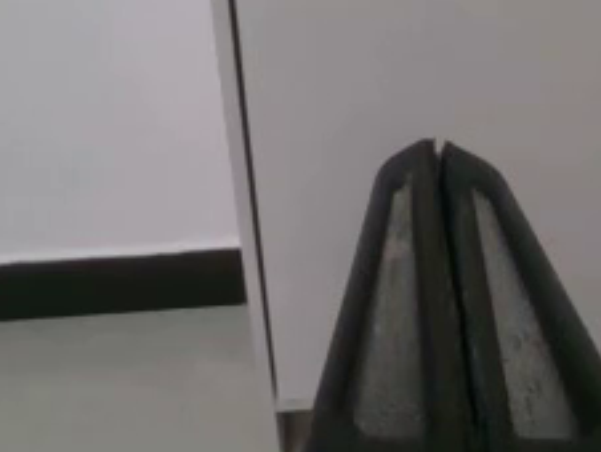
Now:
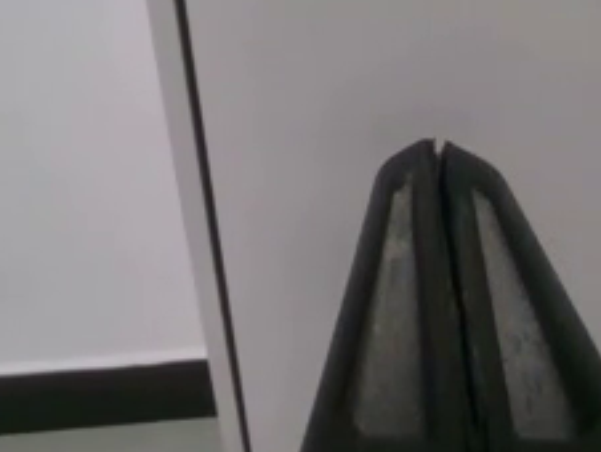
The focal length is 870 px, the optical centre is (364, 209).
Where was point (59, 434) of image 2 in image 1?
[93, 316]
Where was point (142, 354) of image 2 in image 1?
[166, 244]
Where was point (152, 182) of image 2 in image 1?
[181, 82]
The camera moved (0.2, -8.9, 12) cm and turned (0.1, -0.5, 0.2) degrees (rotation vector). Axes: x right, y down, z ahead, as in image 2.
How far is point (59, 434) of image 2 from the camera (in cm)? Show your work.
Same point in image 1: (93, 316)
Lens distortion: small
Corrected for the turn = (93, 316) rotated by (-0.1, 0.5, -0.2) degrees = (102, 318)
Parallax in y = 318 - 434 = -116 px
Pixels from centre = 318 - 209 = 109 px
Depth = (focal length * move down - pixels from centre * move ahead) / parallax = (870 * (-8.9) - 109 * 12) / (-116) = (-7743 - 1308) / (-116) = -9051 / (-116) = 78.0 cm
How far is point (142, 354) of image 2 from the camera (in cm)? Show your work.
Same point in image 1: (166, 244)
Lens distortion: small
Corrected for the turn = (166, 244) rotated by (-0.1, 0.5, -0.2) degrees = (174, 246)
Parallax in y = 246 - 354 = -108 px
Pixels from centre = 246 - 209 = 37 px
Depth = (focal length * move down - pixels from centre * move ahead) / parallax = (870 * (-8.9) - 37 * 12) / (-108) = (-7743 - 444) / (-108) = -8187 / (-108) = 75.8 cm
